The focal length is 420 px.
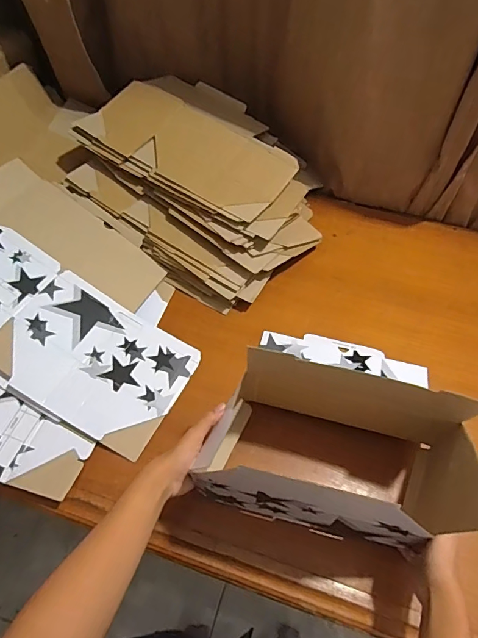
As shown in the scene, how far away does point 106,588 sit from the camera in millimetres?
379

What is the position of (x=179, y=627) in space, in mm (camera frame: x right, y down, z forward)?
(-154, 798, 1090)

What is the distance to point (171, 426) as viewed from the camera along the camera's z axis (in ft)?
2.09

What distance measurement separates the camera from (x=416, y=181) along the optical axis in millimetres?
839

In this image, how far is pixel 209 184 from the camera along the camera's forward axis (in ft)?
2.48

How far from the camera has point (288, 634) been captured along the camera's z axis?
3.558 ft

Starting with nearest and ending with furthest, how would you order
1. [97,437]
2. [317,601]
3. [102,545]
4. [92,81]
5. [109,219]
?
[102,545] < [317,601] < [97,437] < [109,219] < [92,81]

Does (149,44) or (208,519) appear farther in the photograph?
(149,44)

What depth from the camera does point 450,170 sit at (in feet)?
2.59

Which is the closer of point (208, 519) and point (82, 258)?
point (208, 519)

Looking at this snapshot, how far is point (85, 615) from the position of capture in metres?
0.35

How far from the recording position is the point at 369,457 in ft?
2.05

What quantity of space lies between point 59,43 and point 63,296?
1.648ft

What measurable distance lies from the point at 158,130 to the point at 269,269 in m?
0.35

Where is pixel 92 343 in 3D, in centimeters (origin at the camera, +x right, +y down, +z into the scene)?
(-23.3, 3.9, 67.0)

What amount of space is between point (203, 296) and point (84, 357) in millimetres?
238

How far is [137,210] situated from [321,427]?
20.04 inches

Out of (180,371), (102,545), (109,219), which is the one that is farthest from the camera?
(109,219)

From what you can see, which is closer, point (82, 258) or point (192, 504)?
point (192, 504)

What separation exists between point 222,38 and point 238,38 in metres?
0.05

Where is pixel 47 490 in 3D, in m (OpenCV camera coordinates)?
(-0.253, 0.227, 0.556)

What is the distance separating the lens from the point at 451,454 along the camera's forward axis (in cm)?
51.3

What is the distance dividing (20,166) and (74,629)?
2.352 feet
